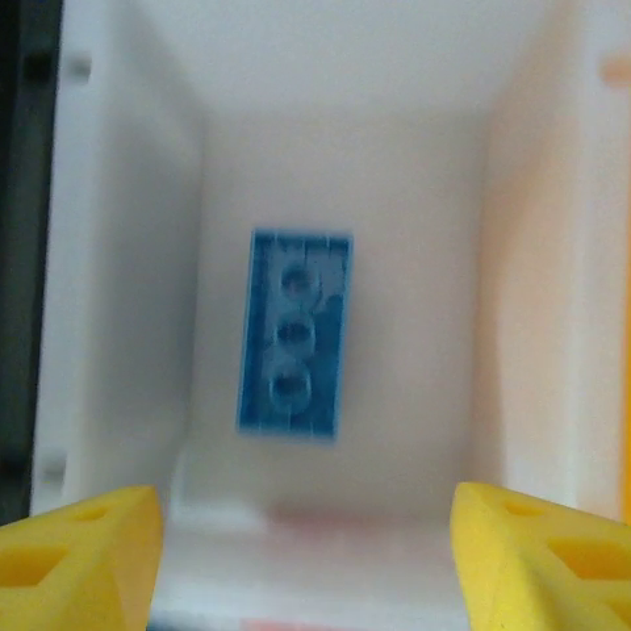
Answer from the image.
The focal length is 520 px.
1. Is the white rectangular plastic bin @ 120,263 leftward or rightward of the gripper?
left
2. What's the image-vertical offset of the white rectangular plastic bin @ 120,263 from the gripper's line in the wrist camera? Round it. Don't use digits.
one inch up
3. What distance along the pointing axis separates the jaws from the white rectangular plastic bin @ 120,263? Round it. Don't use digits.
two inches
